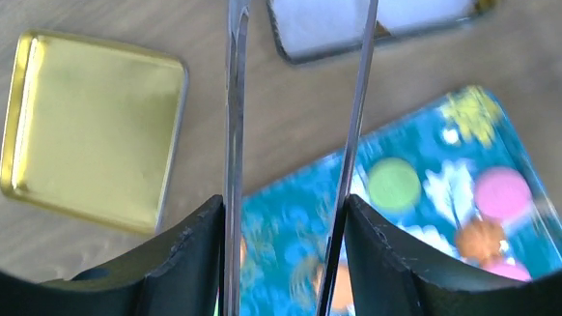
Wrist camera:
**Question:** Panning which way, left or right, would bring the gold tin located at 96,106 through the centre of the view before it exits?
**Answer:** left

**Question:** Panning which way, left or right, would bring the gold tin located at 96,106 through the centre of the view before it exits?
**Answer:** left

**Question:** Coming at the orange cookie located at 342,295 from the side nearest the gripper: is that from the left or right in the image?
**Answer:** left

